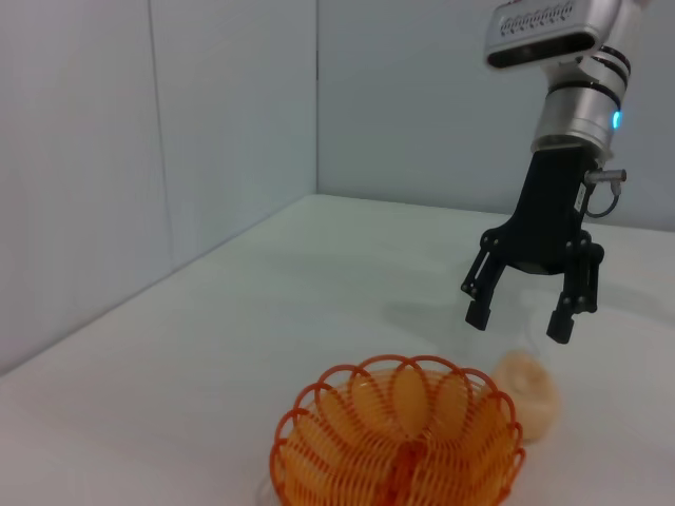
* **Euclidean distance the spot at pixel <49, 328> to the basket at <400, 436> (inches):** 12
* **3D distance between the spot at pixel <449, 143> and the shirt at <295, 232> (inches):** No shirt visible.
* **pastry position in the image:** <527, 391>
* **depth at the spot at pixel <459, 200> (inches):** 38
